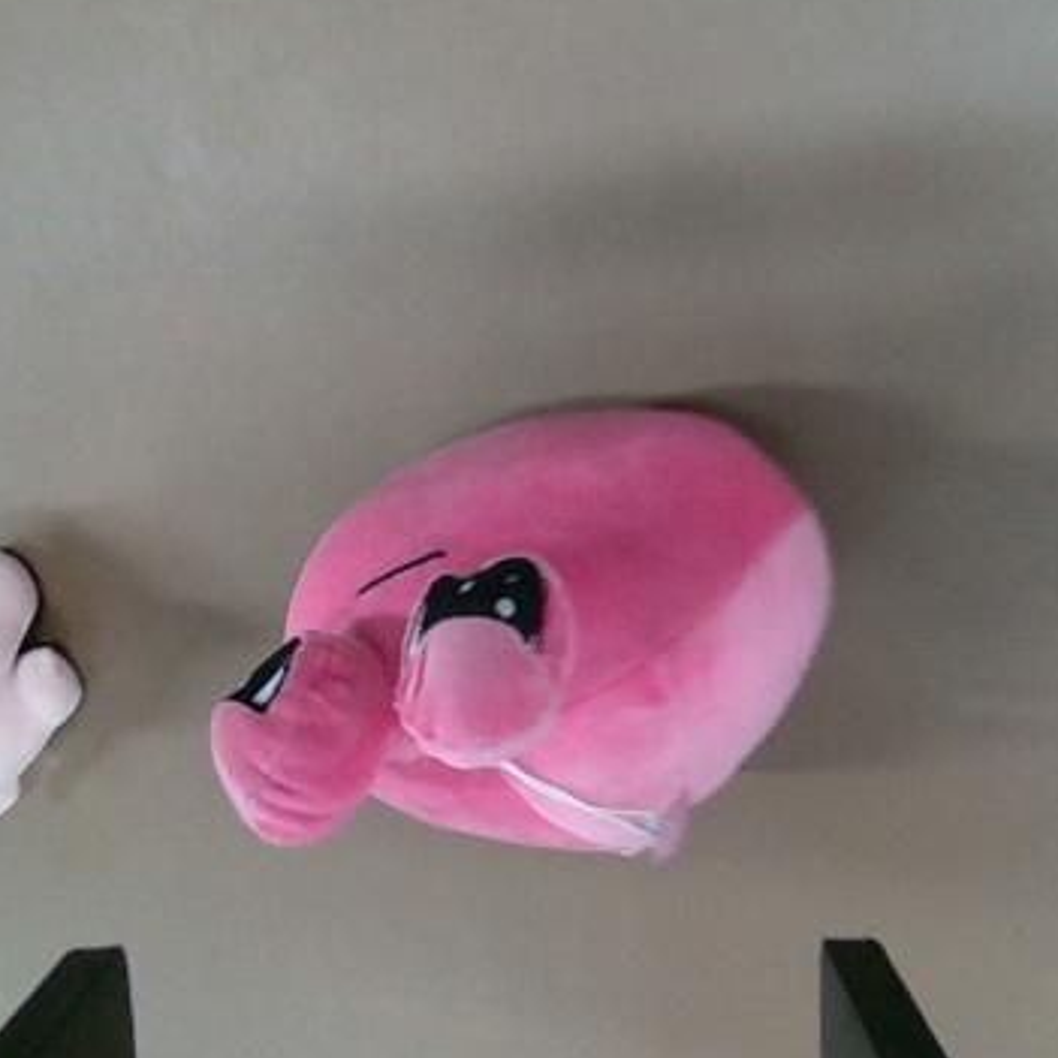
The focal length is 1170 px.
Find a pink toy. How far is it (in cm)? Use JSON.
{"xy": [553, 631], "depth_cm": 28.4}
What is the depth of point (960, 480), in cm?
40.1
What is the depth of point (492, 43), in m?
0.409
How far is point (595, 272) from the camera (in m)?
0.423
